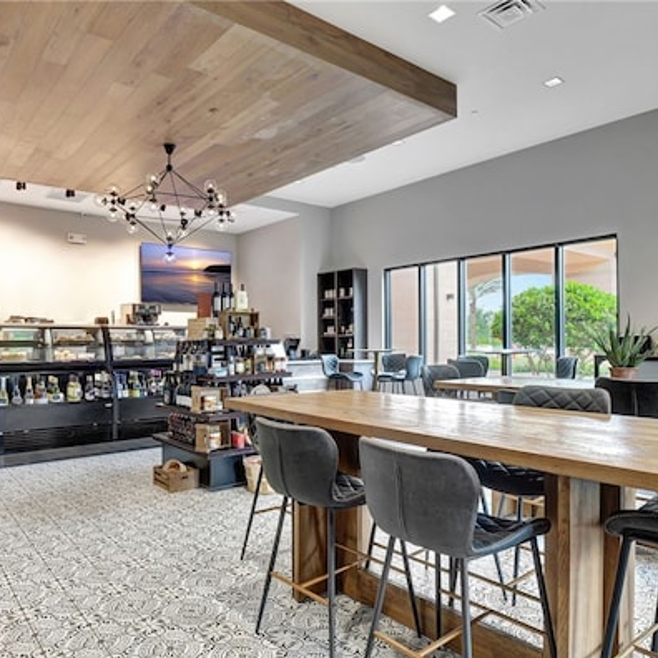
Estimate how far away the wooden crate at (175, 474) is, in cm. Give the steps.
Edge pixels: (152, 476), (199, 476)
True size ≈ 38.6 cm
Size in the image = 199 − 152 = 47 px
Focal length ≈ 540 px
Distance = focal length × true size / size in the image = 540 × 38.6 / 47 = 443.5 cm
